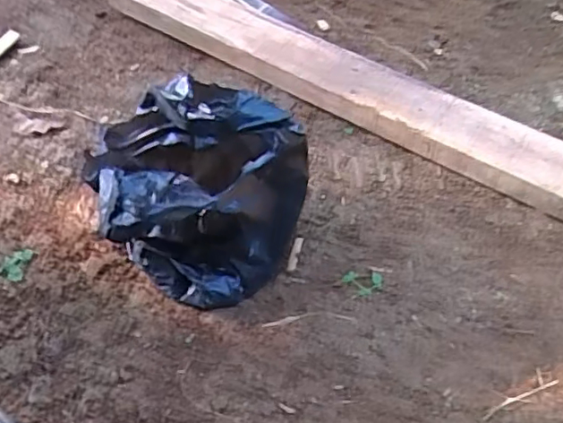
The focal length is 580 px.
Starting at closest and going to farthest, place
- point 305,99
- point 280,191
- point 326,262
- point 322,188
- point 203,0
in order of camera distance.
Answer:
point 280,191
point 326,262
point 322,188
point 305,99
point 203,0

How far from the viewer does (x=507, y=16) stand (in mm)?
859

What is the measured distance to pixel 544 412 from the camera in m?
0.468

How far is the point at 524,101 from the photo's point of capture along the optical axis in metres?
0.735

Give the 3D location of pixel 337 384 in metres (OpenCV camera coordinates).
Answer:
(0.049, 0.149, 0.489)

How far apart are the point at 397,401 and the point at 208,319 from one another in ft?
0.614

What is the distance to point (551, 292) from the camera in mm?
546

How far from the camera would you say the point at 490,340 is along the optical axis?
51.3 centimetres

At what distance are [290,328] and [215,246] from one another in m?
0.102

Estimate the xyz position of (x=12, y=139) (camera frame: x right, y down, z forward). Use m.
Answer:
(-0.307, -0.082, 0.692)

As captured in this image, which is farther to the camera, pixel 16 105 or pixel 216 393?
pixel 16 105

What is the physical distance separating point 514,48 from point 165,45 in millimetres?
490

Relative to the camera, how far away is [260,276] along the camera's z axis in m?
0.544

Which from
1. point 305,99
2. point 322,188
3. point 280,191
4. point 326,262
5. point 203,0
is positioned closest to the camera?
point 280,191

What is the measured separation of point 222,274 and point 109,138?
16.5cm

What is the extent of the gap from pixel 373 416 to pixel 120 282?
0.271 m

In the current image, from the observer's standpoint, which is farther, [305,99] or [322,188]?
[305,99]

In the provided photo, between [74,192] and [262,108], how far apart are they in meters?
0.278

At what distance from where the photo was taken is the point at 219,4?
0.819m

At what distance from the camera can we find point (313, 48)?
2.389 feet

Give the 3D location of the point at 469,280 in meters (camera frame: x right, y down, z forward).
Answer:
(0.186, 0.069, 0.554)

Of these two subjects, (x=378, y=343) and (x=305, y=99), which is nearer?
(x=378, y=343)

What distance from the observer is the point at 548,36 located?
0.829 meters
